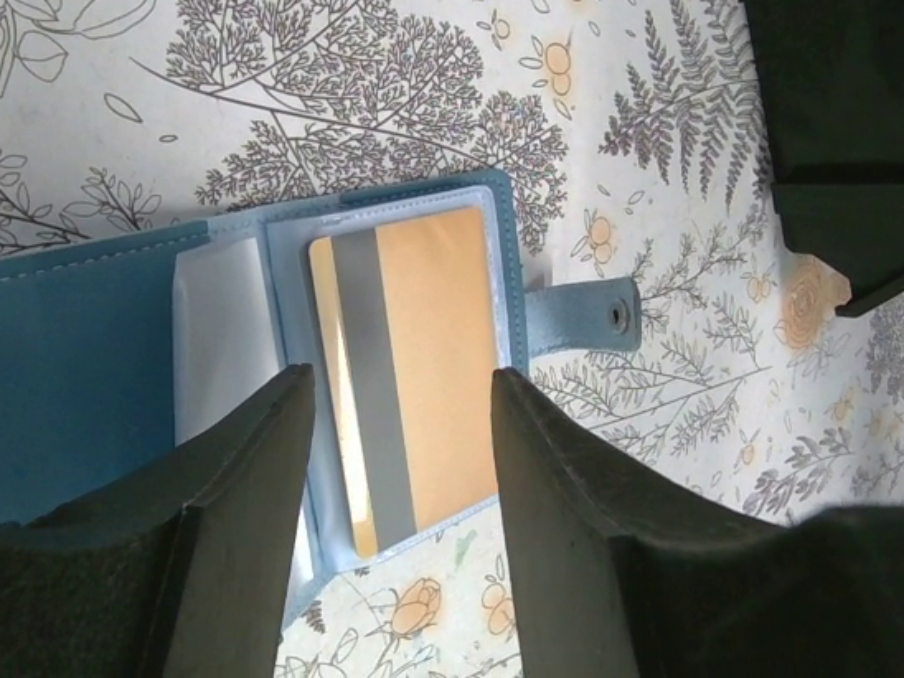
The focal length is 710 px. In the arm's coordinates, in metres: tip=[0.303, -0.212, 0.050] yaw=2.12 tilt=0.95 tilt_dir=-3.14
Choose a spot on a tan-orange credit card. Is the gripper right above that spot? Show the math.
Tan-orange credit card: at (403, 299)
Going straight down, the gripper lands at: (333, 356)
Gap right in the image ≈ 0.021 m
Gap up in the image ≈ 0.013 m
Image right, in the arm's axes = (cos(yaw), sin(yaw)) = (cos(2.12), sin(2.12)) = (-0.522, 0.853)
Image up, in the arm's axes = (-sin(yaw), cos(yaw)) = (-0.853, -0.522)
Move = gap right × image right + gap up × image up = 0.021 × (-0.522, 0.853) + 0.013 × (-0.853, -0.522) = (-0.022, 0.011) m
New position = tip + move = (0.303, -0.212) + (-0.022, 0.011) = (0.281, -0.201) m
Distance to move = √((-0.022)² + 0.011²) = 0.025 m
Lined up (within 0.02 m)? 0.025 ≥ 0.02, so no
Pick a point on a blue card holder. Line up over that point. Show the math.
Blue card holder: at (43, 327)
Going straight down, the gripper lands at: (333, 356)
Gap right in the image ≈ -0.066 m
Gap up in the image ≈ 0.015 m
Image right, in the arm's axes = (cos(yaw), sin(yaw)) = (cos(2.12), sin(2.12)) = (-0.522, 0.853)
Image up, in the arm's axes = (-sin(yaw), cos(yaw)) = (-0.853, -0.522)
Move = gap right × image right + gap up × image up = -0.066 × (-0.522, 0.853) + 0.015 × (-0.853, -0.522) = (0.022, -0.064) m
New position = tip + move = (0.303, -0.212) + (0.022, -0.064) = (0.325, -0.276) m
Distance to move = √(0.022² + (-0.064)²) = 0.068 m
Lined up to begin with (within 0.02 m)? 0.068 ≥ 0.02, so no
